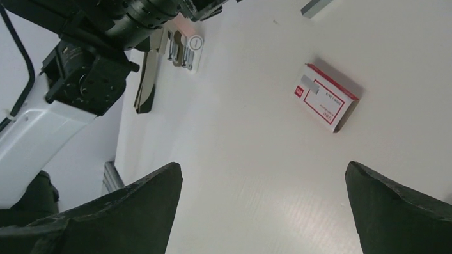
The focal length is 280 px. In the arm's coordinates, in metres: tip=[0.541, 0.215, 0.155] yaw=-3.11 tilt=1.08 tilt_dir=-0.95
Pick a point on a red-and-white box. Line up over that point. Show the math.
Red-and-white box: at (328, 101)
Spot straight below the gripper: (377, 147)
Offset right in the picture ≈ -0.044 m
Offset up in the picture ≈ 0.042 m
Picture right, in the arm's axes = (cos(yaw), sin(yaw)) = (cos(-3.11), sin(-3.11)) = (-1.000, -0.032)
Picture up, in the arm's axes = (-sin(yaw), cos(yaw)) = (0.032, -1.000)
Move = offset right * picture right + offset up * picture up = -0.044 * (-1.000, -0.032) + 0.042 * (0.032, -1.000) = (0.045, -0.041) m
Target = tip + move = (0.541, 0.215) + (0.045, -0.041) = (0.586, 0.174) m
Distance to move = sqrt(0.045^2 + (-0.041)^2) = 0.061 m
Already lined up (within 0.02 m)? 0.061 >= 0.02, so no
